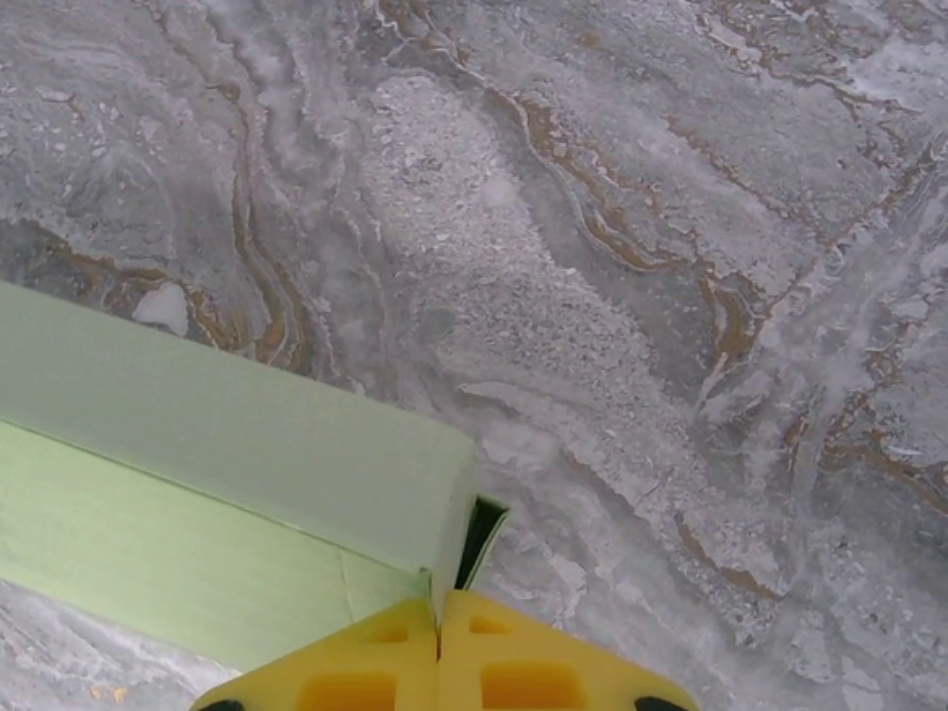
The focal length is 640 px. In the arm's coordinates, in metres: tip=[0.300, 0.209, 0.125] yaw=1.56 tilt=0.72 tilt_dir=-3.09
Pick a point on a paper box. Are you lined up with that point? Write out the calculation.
Paper box: pixel (231, 507)
Going straight down, the gripper lands at: (454, 597)
Gap right in the picture ≈ -0.029 m
Gap up in the picture ≈ 0.018 m
Picture right, in the arm's axes = (cos(yaw), sin(yaw)) = (cos(1.56), sin(1.56)) = (0.011, 1.000)
Picture up, in the arm's axes = (-sin(yaw), cos(yaw)) = (-1.000, 0.011)
Move = gap right · picture right + gap up · picture up = -0.029 · (0.011, 1.000) + 0.018 · (-1.000, 0.011) = (-0.018, -0.029) m
Goal = tip + move = (0.300, 0.209) + (-0.018, -0.029) = (0.282, 0.180) m
Distance to move = √((-0.018)² + (-0.029)²) = 0.034 m
Lined up (within 0.02 m)? 0.034 ≥ 0.02, so no
